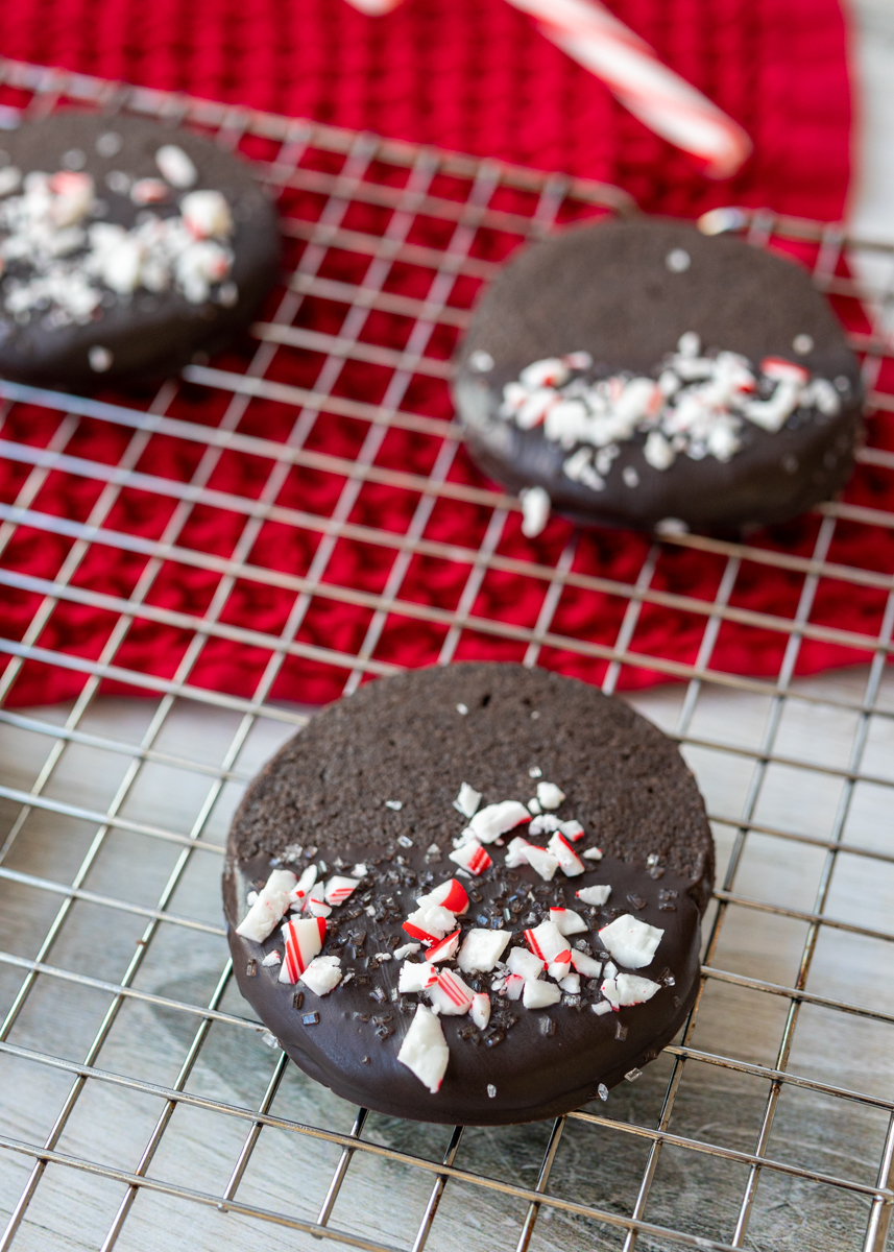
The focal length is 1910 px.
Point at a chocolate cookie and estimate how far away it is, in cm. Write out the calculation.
Position in the image: (470, 893)
Edges: (231, 931), (711, 856)
Apparent size = sqrt((711 - 231)**2 + (931 - 856)**2) = 486 px
True size ~ 6.4 cm
Depth = focal length * true size / apparent size = 1910 * 6.4 / 486 = 25.2 cm
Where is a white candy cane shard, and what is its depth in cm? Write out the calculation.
Position in the image: (425, 1050)
Edges: (419, 1004), (432, 1094)
Apparent size = sqrt((432 - 419)**2 + (1094 - 1004)**2) = 91 px
True size ~ 1.1 cm
Depth = focal length * true size / apparent size = 1910 * 1.1 / 91 = 23.1 cm
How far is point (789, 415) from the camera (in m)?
0.300
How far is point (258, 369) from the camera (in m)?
0.331
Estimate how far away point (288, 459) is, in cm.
31.0
